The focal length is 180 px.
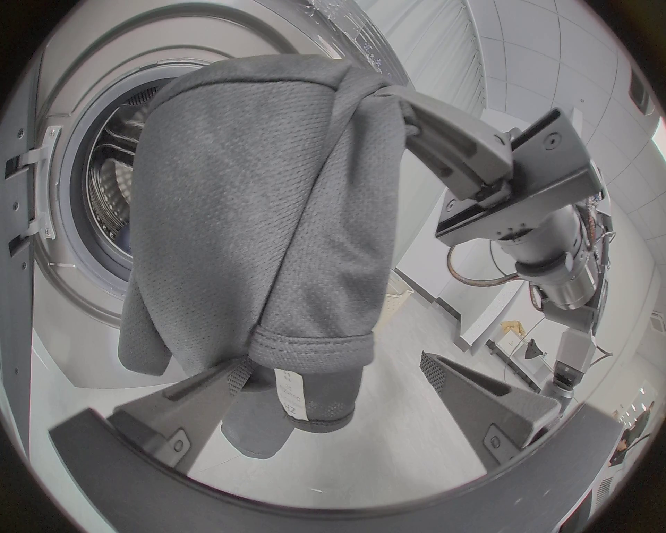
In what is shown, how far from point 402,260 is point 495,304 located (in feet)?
4.142

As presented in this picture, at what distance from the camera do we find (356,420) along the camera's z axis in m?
0.482

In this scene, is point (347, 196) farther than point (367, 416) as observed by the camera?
No

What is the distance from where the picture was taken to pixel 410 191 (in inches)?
59.40

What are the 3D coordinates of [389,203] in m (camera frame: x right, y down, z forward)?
(0.021, -0.023, 0.062)

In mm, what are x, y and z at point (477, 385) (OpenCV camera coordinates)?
(57, 47, 51)

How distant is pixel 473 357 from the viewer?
1.330 m

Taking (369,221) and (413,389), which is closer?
(369,221)

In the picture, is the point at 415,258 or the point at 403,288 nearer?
the point at 403,288

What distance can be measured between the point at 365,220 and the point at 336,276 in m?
0.023

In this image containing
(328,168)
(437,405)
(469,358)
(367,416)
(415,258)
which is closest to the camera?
(328,168)

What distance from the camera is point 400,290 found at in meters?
0.879

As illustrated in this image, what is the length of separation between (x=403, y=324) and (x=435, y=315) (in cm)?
80.2

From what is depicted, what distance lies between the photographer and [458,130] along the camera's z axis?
0.058m

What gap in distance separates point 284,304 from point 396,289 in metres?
0.904

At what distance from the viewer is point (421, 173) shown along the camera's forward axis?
145.4cm

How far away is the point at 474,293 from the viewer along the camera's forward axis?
193.7 centimetres

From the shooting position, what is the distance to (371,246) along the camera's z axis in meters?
0.065

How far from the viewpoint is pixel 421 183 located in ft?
5.057

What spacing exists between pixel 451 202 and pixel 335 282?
0.366 feet

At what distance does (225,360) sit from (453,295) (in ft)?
8.587

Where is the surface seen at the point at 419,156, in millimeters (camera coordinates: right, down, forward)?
(49, -61, 85)

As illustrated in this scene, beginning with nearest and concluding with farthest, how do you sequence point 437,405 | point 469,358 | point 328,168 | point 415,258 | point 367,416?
point 328,168
point 367,416
point 437,405
point 469,358
point 415,258
